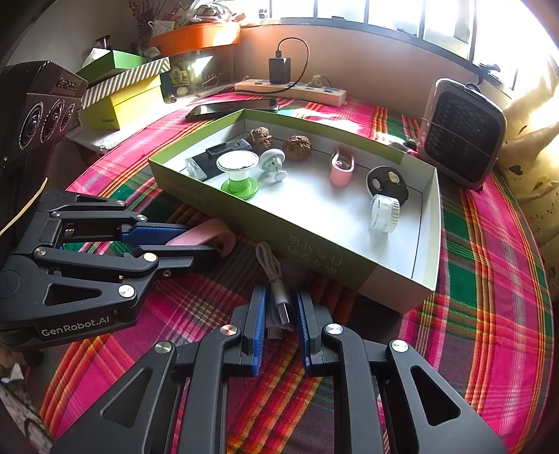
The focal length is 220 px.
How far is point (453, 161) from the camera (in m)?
0.197
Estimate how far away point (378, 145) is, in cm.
18.8
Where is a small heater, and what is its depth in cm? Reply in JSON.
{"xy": [447, 145], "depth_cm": 19.2}
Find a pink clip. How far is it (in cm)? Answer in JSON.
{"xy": [342, 163], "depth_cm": 19.4}
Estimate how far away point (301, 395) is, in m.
0.090
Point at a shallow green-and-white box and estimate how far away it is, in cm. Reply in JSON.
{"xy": [315, 222], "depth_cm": 16.4}
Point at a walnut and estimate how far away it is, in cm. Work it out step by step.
Location: (297, 147)
Edges: (282, 148), (311, 148)
Size in the image = 311 − 282 = 29 px
Physical size ≈ 2.9 cm
Depth = focal length × physical size / size in the image = 220 × 2.9 / 29 = 22.0 cm
